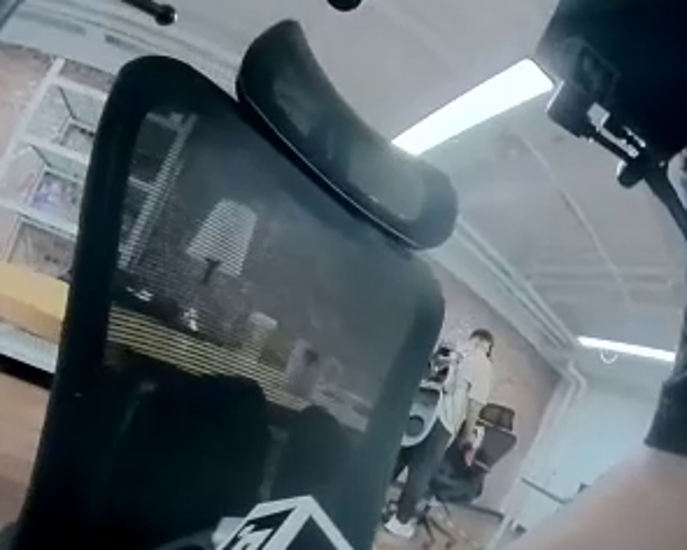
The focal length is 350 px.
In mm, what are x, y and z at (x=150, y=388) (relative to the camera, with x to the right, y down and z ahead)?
(-148, 83, 235)

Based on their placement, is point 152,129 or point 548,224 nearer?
point 152,129

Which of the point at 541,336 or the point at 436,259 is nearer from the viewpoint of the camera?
the point at 436,259

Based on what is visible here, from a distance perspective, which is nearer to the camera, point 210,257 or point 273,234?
point 210,257

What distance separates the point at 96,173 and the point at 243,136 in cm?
15.6

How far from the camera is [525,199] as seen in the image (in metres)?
3.11

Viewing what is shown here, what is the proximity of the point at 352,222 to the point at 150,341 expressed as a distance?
0.29 metres

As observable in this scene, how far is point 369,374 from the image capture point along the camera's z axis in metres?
0.44

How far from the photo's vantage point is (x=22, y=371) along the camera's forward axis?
159.5 centimetres

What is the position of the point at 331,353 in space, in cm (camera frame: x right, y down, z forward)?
(-1.1, 8.7, 39.9)

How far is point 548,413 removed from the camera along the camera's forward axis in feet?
15.77

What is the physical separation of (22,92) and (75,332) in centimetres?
334.2

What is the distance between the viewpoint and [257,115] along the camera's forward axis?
36.4 cm

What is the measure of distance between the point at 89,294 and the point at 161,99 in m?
0.19

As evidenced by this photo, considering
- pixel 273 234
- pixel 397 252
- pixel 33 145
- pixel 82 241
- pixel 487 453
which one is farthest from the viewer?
pixel 487 453

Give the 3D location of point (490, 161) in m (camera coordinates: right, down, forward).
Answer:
(1.202, -0.941, 3.024)

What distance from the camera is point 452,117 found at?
2.06 m

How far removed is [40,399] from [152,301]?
2.02 m

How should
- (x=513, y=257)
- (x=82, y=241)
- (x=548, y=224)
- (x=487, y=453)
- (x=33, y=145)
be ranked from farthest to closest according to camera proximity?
(x=513, y=257) > (x=548, y=224) > (x=487, y=453) > (x=33, y=145) > (x=82, y=241)

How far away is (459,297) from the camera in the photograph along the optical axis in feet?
13.17

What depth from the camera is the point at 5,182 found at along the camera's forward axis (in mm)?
1954

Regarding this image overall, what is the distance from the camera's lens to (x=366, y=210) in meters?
0.47

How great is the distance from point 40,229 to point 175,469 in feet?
9.29
